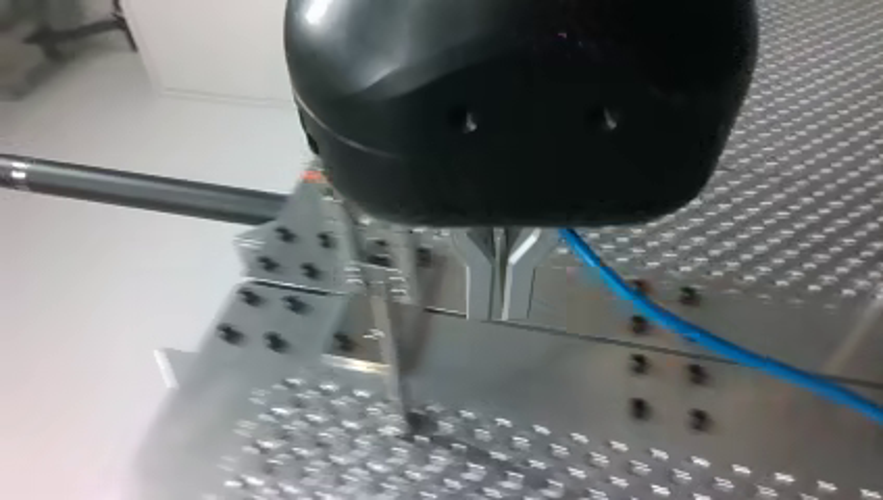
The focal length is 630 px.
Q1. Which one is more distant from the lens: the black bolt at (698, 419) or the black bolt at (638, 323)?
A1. black bolt at (638, 323)

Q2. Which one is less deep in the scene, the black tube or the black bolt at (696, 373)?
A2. black bolt

